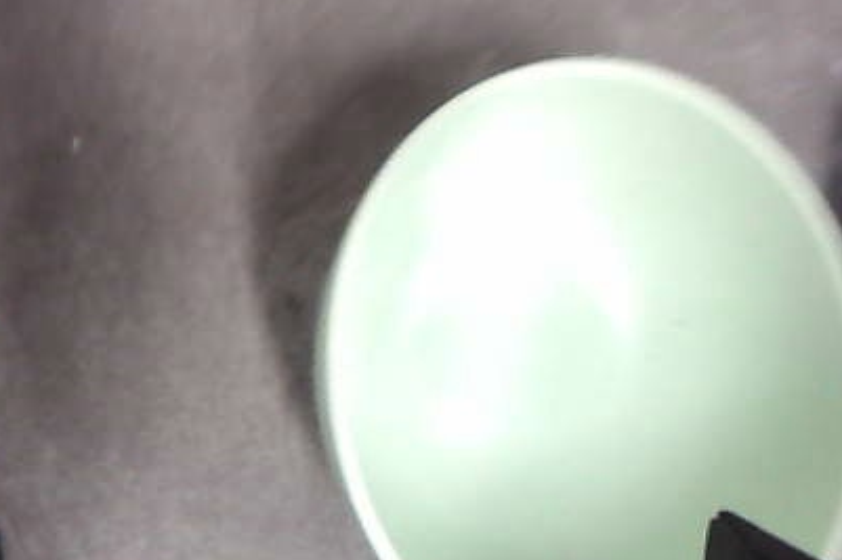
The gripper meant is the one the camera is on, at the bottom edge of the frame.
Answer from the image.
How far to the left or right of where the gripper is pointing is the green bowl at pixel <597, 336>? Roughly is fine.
Relative to the jaws, the side-to-side position of the green bowl at pixel <597, 336> is 67 mm right.
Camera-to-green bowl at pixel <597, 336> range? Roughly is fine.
Looking through the camera, the green bowl at pixel <597, 336> is about 269 mm away.
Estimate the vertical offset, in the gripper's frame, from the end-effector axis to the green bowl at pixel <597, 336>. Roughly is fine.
The gripper's vertical error to the green bowl at pixel <597, 336>, expressed in its own frame, is 29 mm down.
